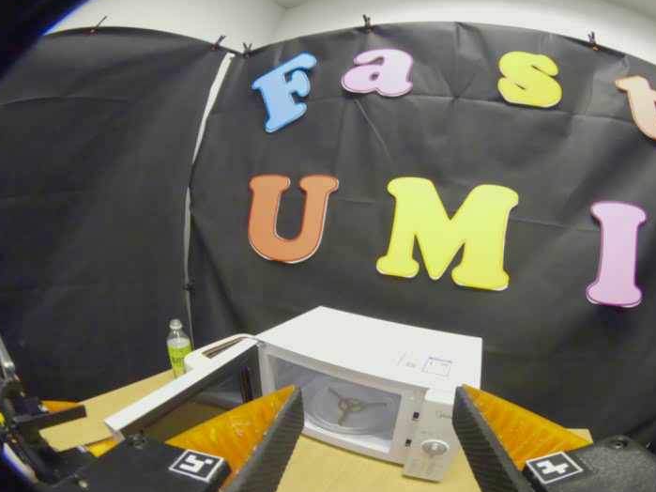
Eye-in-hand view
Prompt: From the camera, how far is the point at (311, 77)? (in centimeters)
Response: 92.7 cm

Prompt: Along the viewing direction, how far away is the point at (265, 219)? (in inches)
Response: 38.3 in

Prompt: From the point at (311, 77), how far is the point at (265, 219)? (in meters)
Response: 0.605 m

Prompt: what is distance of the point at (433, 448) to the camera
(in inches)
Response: 13.4 in

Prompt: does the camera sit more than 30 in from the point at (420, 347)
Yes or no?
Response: no

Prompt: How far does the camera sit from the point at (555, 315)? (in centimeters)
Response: 59.2 cm

